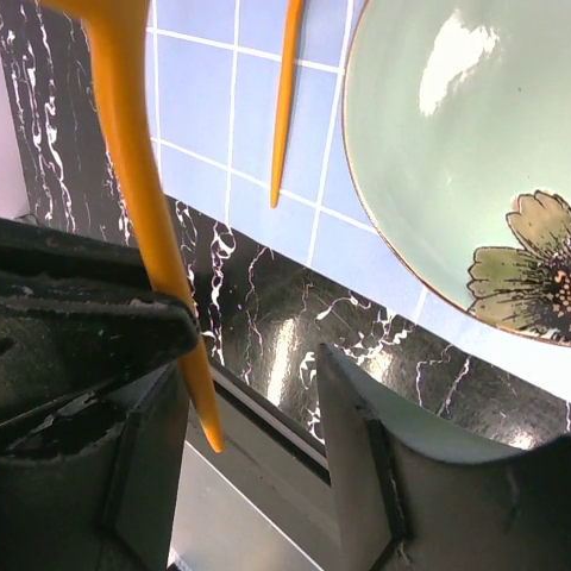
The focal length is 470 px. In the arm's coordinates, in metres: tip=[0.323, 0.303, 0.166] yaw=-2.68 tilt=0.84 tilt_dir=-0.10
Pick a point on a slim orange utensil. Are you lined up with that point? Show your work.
Slim orange utensil: at (114, 23)
Going straight down, the gripper lands at: (441, 239)
Offset right in the image ~ 0.032 m, after correcting for the viewing angle (in raw pixels, the point is left of the landing spot)
Offset up in the image ~ 0.088 m
Image right, in the arm's axes = (cos(yaw), sin(yaw)) = (cos(-2.68), sin(-2.68)) = (-0.895, -0.445)
Image up, in the arm's axes = (-sin(yaw), cos(yaw)) = (0.445, -0.895)
Move = offset right * image right + offset up * image up = 0.032 * (-0.895, -0.445) + 0.088 * (0.445, -0.895) = (0.011, -0.093) m
Goal = tip + move = (0.323, 0.303) + (0.011, -0.093) = (0.334, 0.210) m
Length of the move = sqrt(0.011**2 + (-0.093)**2) = 0.094 m
Lined up (within 0.02 m)? 0.094 >= 0.02, so no
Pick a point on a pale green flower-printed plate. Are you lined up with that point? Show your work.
Pale green flower-printed plate: at (489, 107)
Going straight down, the gripper lands at: (441, 239)
Offset right in the image ~ 0.010 m
Offset up in the image ~ 0.064 m
Image right, in the arm's axes = (cos(yaw), sin(yaw)) = (cos(-2.68), sin(-2.68)) = (-0.895, -0.445)
Image up, in the arm's axes = (-sin(yaw), cos(yaw)) = (0.445, -0.895)
Move = offset right * image right + offset up * image up = 0.010 * (-0.895, -0.445) + 0.064 * (0.445, -0.895) = (0.020, -0.062) m
Goal = tip + move = (0.323, 0.303) + (0.020, -0.062) = (0.343, 0.241) m
Length of the move = sqrt(0.020**2 + (-0.062)**2) = 0.065 m
Lined up (within 0.02 m)? 0.065 >= 0.02, so no
